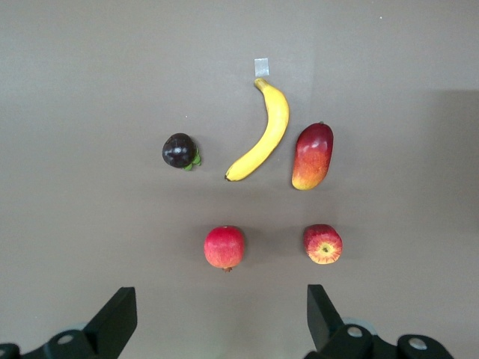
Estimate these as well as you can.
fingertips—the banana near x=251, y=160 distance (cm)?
36.8 cm.
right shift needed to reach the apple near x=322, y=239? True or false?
True.
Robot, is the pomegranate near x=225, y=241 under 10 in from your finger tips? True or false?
False.
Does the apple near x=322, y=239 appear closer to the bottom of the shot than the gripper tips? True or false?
False.
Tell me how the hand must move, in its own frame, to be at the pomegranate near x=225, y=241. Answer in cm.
Left 1.9 cm, down 7.4 cm and forward 35.4 cm.
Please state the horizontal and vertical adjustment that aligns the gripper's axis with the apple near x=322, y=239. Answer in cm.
Right 15.2 cm and down 6.9 cm.
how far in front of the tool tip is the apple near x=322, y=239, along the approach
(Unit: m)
0.343 m.
